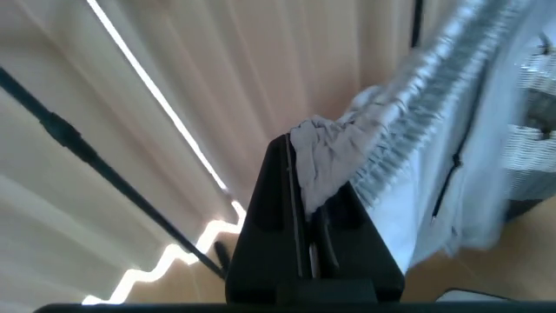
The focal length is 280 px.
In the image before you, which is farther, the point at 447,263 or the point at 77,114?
the point at 447,263

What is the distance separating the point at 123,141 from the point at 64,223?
0.306m

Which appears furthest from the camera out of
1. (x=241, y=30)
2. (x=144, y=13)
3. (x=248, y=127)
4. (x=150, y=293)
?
(x=150, y=293)

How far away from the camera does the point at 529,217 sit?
89.4 cm

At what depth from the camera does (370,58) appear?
0.932 metres

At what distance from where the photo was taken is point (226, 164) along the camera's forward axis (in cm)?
93.1

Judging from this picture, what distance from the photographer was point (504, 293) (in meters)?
0.796

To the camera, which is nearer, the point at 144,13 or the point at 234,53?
the point at 144,13

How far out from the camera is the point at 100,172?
472mm

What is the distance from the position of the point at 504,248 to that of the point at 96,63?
4.051 feet

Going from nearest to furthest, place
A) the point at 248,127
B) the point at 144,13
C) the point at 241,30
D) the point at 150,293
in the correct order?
the point at 144,13 → the point at 241,30 → the point at 248,127 → the point at 150,293

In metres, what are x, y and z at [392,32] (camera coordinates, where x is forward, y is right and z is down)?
(0.922, 0.386, -0.403)

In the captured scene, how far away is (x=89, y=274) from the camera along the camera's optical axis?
94.9 centimetres

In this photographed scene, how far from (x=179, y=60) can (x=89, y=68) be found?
19.3 cm

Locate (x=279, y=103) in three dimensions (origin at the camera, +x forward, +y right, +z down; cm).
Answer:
(89.2, 1.4, -16.1)

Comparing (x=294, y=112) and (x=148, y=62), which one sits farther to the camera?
(x=294, y=112)

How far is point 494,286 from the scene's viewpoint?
2.667ft

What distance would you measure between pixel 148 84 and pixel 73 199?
397 millimetres

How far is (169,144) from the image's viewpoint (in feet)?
2.594

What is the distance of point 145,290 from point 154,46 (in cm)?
89.8

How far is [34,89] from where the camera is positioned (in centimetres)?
57.0

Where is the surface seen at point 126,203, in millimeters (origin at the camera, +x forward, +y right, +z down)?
(839, -445, 144)

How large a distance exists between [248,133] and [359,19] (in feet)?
1.539
